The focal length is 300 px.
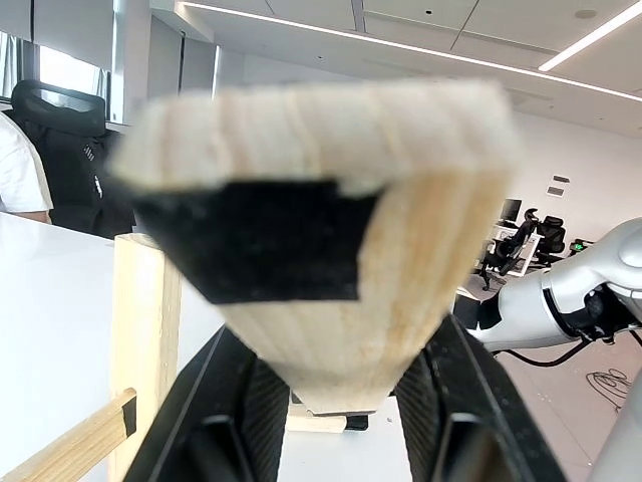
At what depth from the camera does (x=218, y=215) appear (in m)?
0.031

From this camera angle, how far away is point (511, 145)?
0.032 meters

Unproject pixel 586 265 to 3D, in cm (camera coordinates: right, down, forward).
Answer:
(22.6, 0.4, 26.9)

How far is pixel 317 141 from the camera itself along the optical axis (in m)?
0.031

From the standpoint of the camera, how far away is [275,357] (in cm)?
5.8

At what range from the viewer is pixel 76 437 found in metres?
0.158

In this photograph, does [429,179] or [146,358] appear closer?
[429,179]

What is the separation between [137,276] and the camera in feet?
0.591

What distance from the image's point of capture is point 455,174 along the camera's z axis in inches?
1.21

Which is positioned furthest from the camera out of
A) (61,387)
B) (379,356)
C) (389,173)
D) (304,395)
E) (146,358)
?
(61,387)

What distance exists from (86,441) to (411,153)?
0.218m

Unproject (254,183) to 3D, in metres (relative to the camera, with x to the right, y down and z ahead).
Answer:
(-0.007, -0.008, 0.030)

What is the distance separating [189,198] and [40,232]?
3.146 feet

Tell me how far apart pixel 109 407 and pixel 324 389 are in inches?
6.87

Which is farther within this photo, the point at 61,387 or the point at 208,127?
the point at 61,387

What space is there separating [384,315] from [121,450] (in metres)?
0.229

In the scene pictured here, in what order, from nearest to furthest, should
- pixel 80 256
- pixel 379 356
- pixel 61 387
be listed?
1. pixel 379 356
2. pixel 61 387
3. pixel 80 256

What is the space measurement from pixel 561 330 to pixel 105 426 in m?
0.363

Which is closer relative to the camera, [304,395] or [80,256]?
[304,395]

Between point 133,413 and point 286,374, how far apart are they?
18.2cm

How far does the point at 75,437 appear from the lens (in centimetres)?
15.7

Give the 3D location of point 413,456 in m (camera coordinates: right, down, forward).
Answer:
(0.020, 0.047, 0.073)

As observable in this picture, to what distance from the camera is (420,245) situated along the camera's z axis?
0.119ft
